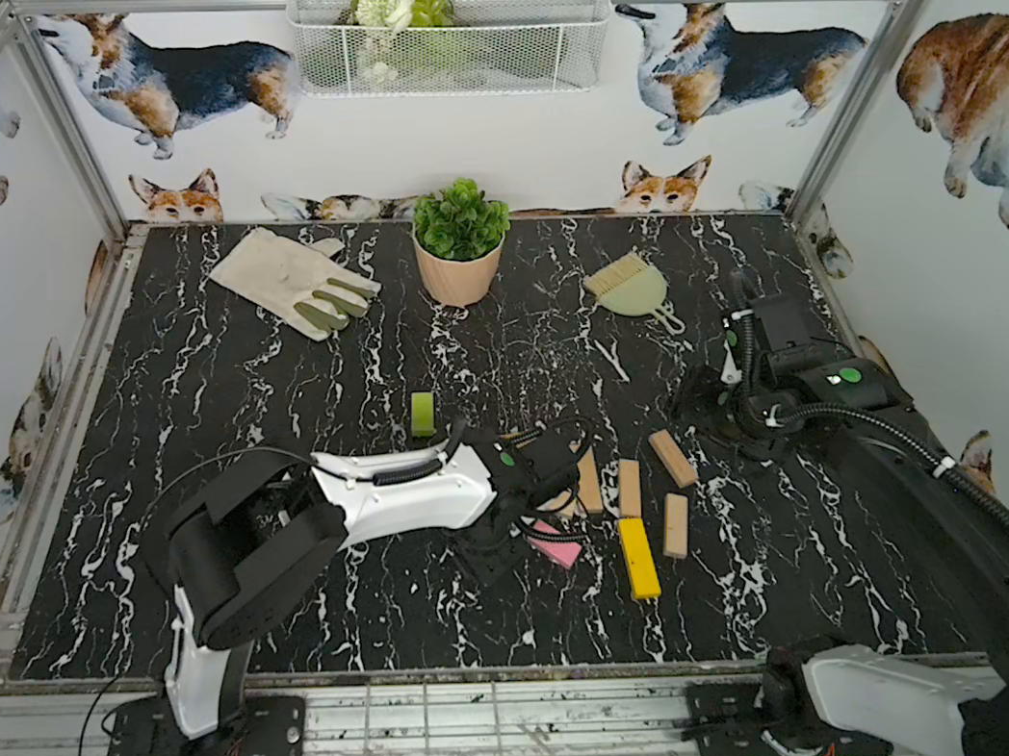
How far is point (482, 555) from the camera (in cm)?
76.8
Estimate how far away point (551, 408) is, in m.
1.008
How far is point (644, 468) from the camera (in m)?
0.942
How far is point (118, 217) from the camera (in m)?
1.247
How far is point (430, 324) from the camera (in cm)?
110.5
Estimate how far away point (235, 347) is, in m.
1.081
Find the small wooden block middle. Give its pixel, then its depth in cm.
(629, 472), 93.5 cm
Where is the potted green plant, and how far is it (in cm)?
(458, 234), 103.6 cm
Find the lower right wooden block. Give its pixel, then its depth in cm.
(678, 506), 90.8 cm
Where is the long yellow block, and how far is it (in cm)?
(642, 576), 85.2 cm
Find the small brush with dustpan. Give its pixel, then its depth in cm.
(631, 286), 114.2 cm
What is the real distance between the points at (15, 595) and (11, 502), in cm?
13.3
